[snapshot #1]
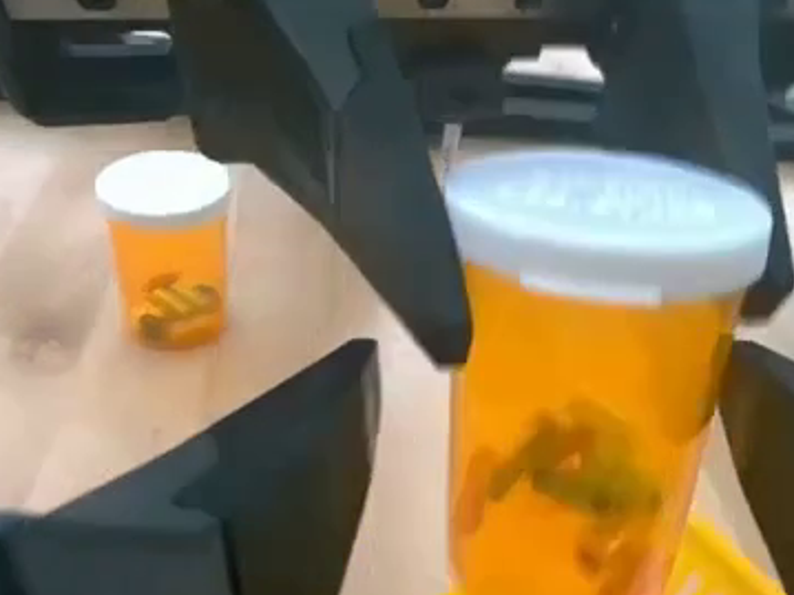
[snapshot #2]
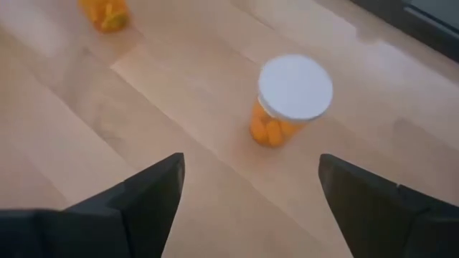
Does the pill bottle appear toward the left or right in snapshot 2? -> left
